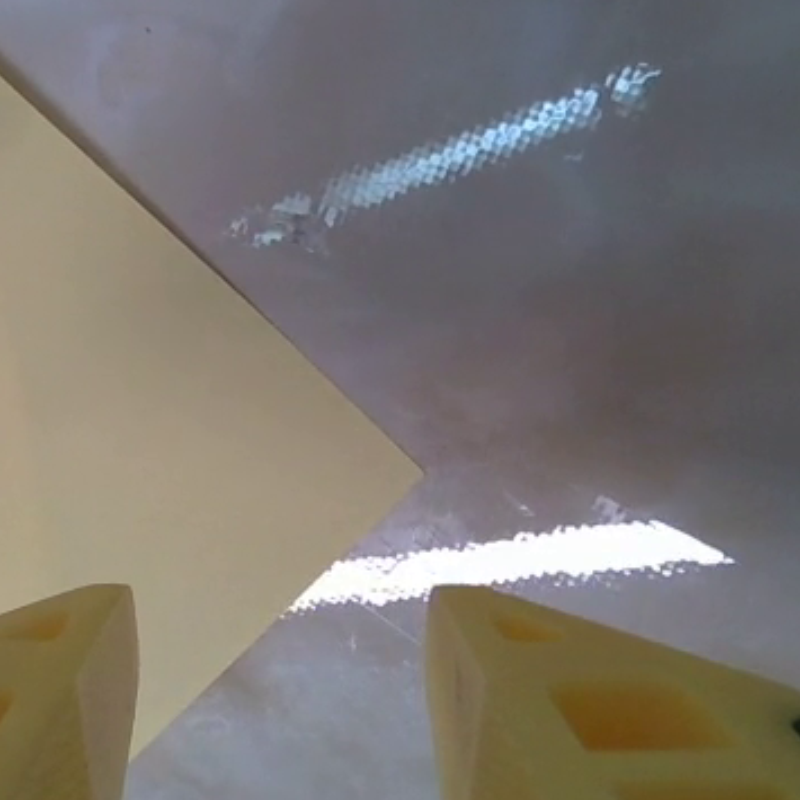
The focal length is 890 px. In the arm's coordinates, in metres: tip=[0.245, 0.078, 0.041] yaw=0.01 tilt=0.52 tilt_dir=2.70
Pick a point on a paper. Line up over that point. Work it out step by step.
Paper: pixel (48, 406)
Where the gripper would land: (386, 503)
Error right in the image ~ -0.057 m
Error up in the image ~ 0.005 m
Image right, in the arm's axes = (cos(yaw), sin(yaw)) = (cos(0.01), sin(0.01)) = (1.000, 0.010)
Image up, in the arm's axes = (-sin(yaw), cos(yaw)) = (-0.010, 1.000)
Move = error right * image right + error up * image up = -0.057 * (1.000, 0.010) + 0.005 * (-0.010, 1.000) = (-0.057, 0.004) m
Goal = tip + move = (0.245, 0.078) + (-0.057, 0.004) = (0.188, 0.082) m
Length of the move = sqrt((-0.057)**2 + 0.004**2) = 0.057 m
Already lined up (within 0.02 m)? 0.057 >= 0.02, so no
